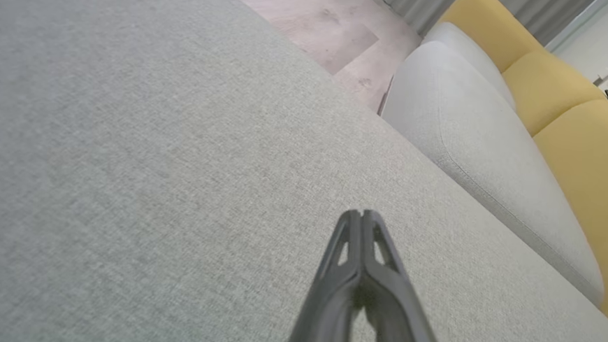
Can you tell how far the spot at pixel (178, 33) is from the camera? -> ~26.9 cm
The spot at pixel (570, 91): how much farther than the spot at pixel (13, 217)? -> ~129.8 cm
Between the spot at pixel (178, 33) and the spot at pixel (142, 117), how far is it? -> ~10.6 cm
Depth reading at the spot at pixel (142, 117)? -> ~19.2 cm
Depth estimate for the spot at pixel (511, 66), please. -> ~231.7 cm
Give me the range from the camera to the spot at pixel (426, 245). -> ~24.9 cm
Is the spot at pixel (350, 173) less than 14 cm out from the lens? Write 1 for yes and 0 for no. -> 0
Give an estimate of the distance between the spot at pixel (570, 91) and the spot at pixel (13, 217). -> ~190.5 cm
